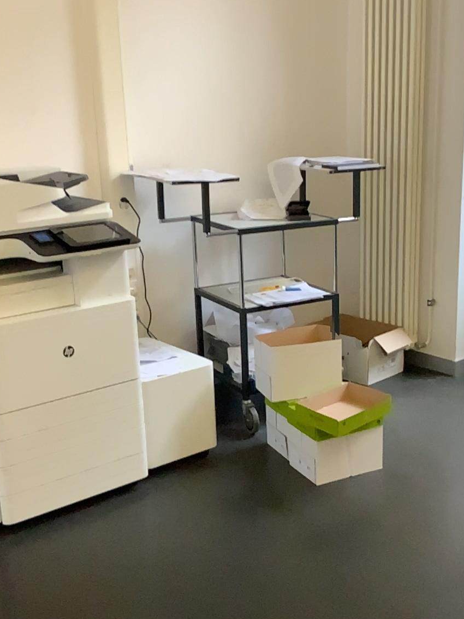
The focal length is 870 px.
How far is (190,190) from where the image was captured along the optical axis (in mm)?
4220

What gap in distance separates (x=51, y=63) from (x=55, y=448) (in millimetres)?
1605

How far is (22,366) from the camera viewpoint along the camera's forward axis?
2.98 meters

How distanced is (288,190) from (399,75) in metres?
0.90

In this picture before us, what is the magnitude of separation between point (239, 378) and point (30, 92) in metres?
1.59

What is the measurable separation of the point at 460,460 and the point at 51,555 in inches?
63.3

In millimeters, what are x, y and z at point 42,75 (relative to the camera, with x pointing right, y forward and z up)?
(-774, 3642, 958)

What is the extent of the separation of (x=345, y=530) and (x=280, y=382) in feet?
2.33

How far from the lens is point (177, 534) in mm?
2947

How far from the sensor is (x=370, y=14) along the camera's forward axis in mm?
4476

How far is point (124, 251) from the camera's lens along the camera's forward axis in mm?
3088

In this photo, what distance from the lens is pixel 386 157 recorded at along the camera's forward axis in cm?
454

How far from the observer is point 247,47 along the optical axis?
427 cm

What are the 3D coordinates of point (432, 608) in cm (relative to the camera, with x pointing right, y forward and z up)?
(58, 247, -86)

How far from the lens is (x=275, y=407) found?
347 centimetres

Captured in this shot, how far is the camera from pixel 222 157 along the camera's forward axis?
14.1 feet

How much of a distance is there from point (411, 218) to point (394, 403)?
99 centimetres

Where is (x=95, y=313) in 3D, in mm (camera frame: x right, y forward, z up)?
(-474, 3075, -14)
